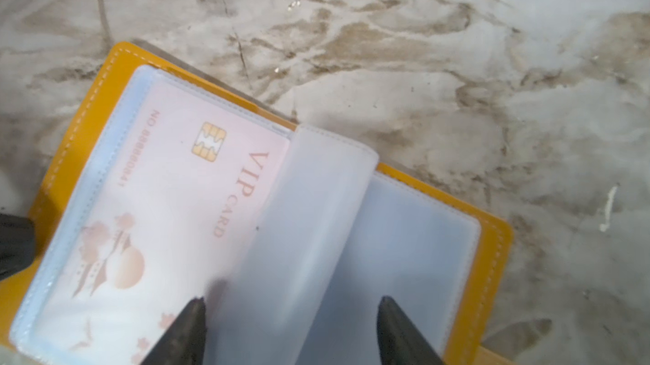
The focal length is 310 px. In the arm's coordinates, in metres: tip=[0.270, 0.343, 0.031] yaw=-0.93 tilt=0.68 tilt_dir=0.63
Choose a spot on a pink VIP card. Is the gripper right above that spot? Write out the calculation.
Pink VIP card: pixel (169, 202)
Where the gripper would land: (289, 313)
Gap right in the picture ≈ -0.039 m
Gap up in the picture ≈ 0.033 m
Picture right, in the arm's axes = (cos(yaw), sin(yaw)) = (cos(-0.93), sin(-0.93)) = (0.598, -0.802)
Picture up, in the arm's axes = (-sin(yaw), cos(yaw)) = (0.802, 0.598)
Move = gap right · picture right + gap up · picture up = -0.039 · (0.598, -0.802) + 0.033 · (0.802, 0.598) = (0.003, 0.051) m
Target = tip + move = (0.270, 0.343) + (0.003, 0.051) = (0.273, 0.394) m
Distance to move = √(0.003² + 0.051²) = 0.051 m
Lined up (within 0.02 m)? 0.051 ≥ 0.02, so no
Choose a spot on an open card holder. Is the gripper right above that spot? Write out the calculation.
Open card holder: pixel (66, 173)
Where the gripper would land: (289, 313)
Gap right in the picture ≈ -0.078 m
Gap up in the picture ≈ 0.042 m
Picture right, in the arm's axes = (cos(yaw), sin(yaw)) = (cos(-0.93), sin(-0.93)) = (0.598, -0.802)
Picture up, in the arm's axes = (-sin(yaw), cos(yaw)) = (0.802, 0.598)
Move = gap right · picture right + gap up · picture up = -0.078 · (0.598, -0.802) + 0.042 · (0.802, 0.598) = (-0.013, 0.088) m
Target = tip + move = (0.270, 0.343) + (-0.013, 0.088) = (0.257, 0.431) m
Distance to move = √((-0.013)² + 0.088²) = 0.089 m
Lined up (within 0.02 m)? 0.089 ≥ 0.02, so no
